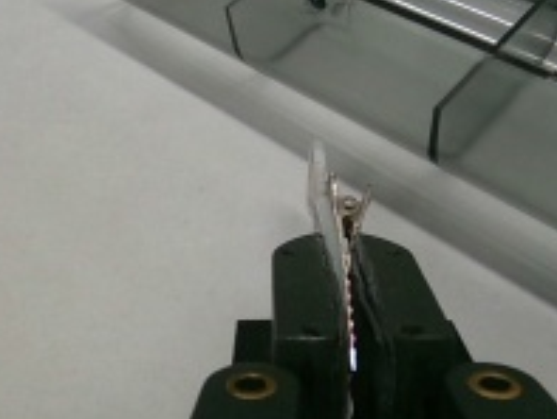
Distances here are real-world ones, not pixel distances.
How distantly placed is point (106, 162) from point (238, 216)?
40 millimetres

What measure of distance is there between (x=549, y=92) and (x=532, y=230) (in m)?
0.041

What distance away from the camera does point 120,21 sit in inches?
7.64

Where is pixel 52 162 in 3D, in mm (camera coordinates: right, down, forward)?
(-59, -12, 161)

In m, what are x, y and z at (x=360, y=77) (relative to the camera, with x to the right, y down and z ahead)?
(0.018, -0.028, 0.134)

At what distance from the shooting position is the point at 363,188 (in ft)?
0.471

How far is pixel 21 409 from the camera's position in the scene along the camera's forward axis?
121mm

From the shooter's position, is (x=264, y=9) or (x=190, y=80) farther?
(x=190, y=80)

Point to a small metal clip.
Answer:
(332, 208)

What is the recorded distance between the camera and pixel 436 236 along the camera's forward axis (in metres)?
0.134

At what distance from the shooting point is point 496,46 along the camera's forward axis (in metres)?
0.102

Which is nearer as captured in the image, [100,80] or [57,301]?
[57,301]

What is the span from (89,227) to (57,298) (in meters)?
0.019

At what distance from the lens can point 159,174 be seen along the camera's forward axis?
154mm

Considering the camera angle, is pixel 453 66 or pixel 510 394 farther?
pixel 453 66

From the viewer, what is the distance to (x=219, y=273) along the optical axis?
0.135m

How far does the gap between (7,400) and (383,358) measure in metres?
0.085

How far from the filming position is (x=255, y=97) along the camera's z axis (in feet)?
0.545
